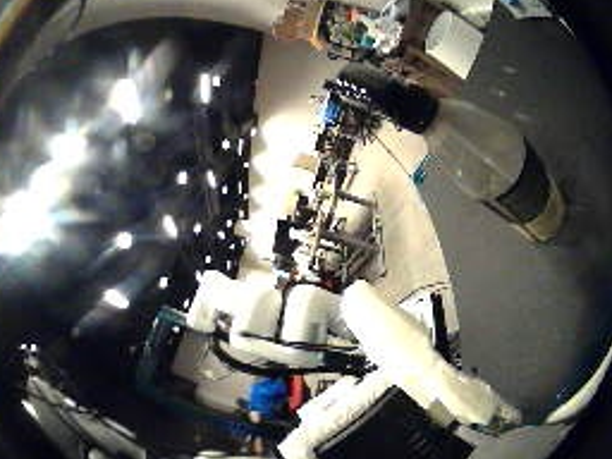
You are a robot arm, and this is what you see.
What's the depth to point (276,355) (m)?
0.304

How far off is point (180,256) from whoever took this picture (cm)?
449.3

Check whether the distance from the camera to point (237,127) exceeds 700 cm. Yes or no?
No.

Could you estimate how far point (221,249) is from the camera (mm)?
6552

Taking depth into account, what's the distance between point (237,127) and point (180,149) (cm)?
230.5

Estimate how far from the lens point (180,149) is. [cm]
333.0

